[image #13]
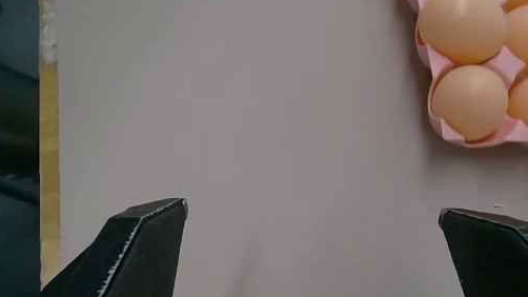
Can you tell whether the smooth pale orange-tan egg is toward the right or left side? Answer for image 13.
right
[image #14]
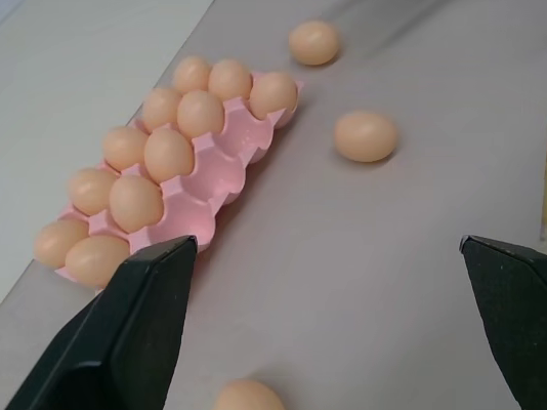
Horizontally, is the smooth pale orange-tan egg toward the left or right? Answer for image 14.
left
